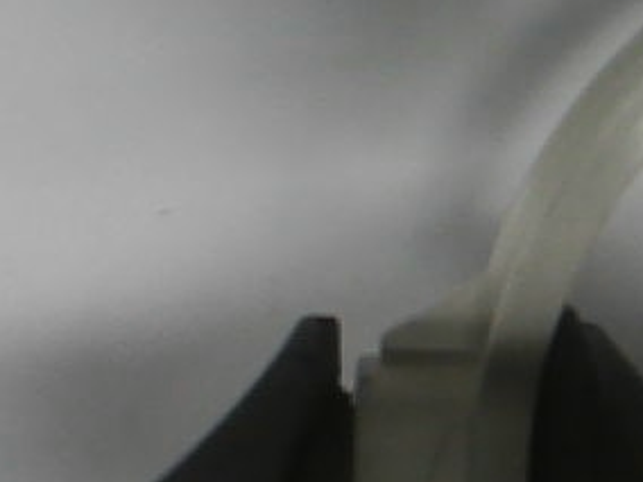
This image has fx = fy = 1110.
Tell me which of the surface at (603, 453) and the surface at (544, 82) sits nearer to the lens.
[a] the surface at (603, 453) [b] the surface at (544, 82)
a
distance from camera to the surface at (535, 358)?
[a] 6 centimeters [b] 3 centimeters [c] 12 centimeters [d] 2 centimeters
c
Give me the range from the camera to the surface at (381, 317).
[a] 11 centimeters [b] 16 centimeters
b
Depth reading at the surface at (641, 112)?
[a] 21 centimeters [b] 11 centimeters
b
